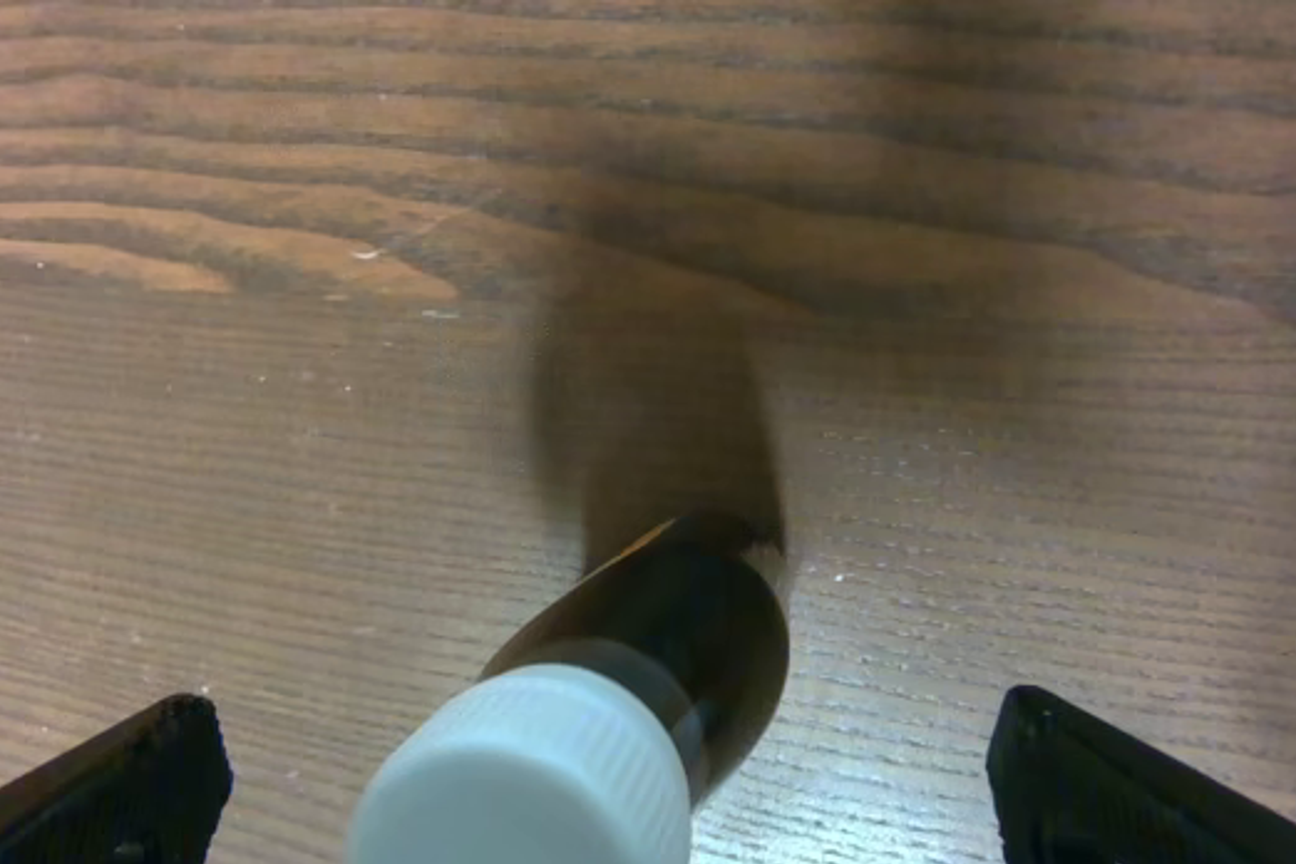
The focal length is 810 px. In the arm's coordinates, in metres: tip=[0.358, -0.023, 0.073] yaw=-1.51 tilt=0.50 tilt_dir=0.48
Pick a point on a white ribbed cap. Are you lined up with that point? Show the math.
White ribbed cap: pixel (530, 795)
Going straight down, the gripper lands at: (578, 734)
Offset right in the picture ≈ -0.002 m
Offset up in the picture ≈ -0.002 m
Picture right, in the arm's axes = (cos(yaw), sin(yaw)) = (cos(-1.51), sin(-1.51)) = (0.061, -0.998)
Picture up, in the arm's axes = (-sin(yaw), cos(yaw)) = (0.998, 0.061)
Move = offset right × picture right + offset up × picture up = -0.002 × (0.061, -0.998) + (-0.002) × (0.998, 0.061) = (-0.002, 0.002) m
Target = tip + move = (0.358, -0.023) + (-0.002, 0.002) = (0.356, -0.021) m
Length of the move = √((-0.002)² + 0.002²) = 0.003 m
Lined up (within 0.02 m)? 0.003 < 0.02, so yes
